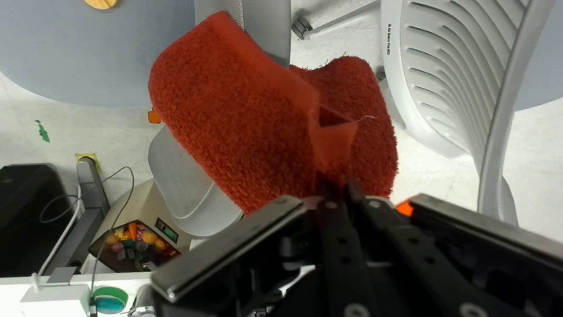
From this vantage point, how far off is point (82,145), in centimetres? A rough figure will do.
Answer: Its depth is about 131 centimetres.
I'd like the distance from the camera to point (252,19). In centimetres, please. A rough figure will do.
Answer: Point (252,19) sits about 26 centimetres away.
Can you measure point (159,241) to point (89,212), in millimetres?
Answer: That's roughly 344 millimetres.
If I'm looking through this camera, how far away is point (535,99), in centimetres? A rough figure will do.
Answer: 68 centimetres or so.
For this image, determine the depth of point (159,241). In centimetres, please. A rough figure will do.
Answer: Looks like 131 centimetres.
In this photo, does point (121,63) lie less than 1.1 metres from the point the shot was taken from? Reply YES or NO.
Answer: YES
